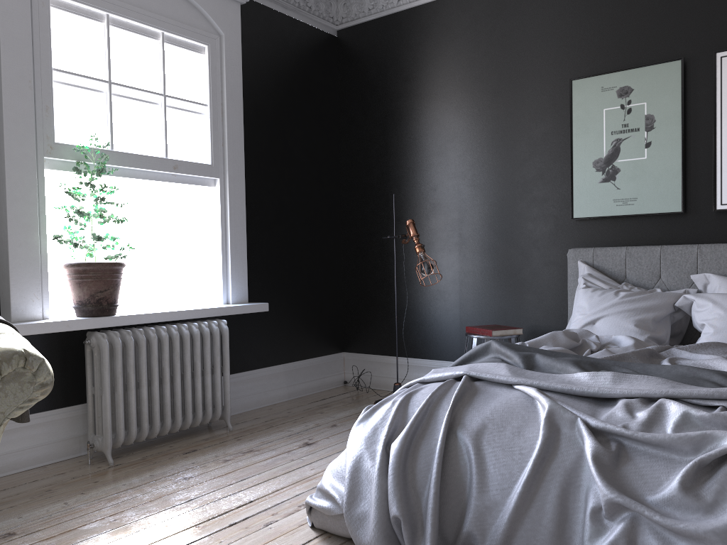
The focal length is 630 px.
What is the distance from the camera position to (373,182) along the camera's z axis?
6.03 m

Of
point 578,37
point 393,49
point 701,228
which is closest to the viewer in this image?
point 701,228

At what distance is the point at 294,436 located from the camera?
445 cm

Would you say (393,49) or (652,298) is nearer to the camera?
(652,298)

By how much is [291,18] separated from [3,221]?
3.23m

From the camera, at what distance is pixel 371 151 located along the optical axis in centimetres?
603

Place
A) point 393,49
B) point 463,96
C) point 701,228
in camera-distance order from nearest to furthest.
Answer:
1. point 701,228
2. point 463,96
3. point 393,49

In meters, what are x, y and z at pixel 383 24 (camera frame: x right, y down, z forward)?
(0.19, -2.44, 5.89)

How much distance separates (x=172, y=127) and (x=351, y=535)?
10.9ft

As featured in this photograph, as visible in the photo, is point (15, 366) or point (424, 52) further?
point (424, 52)

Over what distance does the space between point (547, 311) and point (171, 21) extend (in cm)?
360

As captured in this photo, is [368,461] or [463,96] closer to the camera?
[368,461]

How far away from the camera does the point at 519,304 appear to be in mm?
5196

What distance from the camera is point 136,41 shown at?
4.36 metres

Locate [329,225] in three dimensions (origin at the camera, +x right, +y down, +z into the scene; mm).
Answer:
(-330, -585, 6155)

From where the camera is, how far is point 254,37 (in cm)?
535

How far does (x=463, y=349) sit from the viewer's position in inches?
217

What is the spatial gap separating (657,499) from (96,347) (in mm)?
3225

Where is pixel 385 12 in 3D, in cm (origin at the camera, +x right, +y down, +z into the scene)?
(20, -253, 584)

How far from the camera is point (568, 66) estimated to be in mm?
4877

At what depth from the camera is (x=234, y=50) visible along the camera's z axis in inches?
197

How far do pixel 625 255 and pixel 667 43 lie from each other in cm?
152

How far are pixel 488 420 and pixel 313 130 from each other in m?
4.12
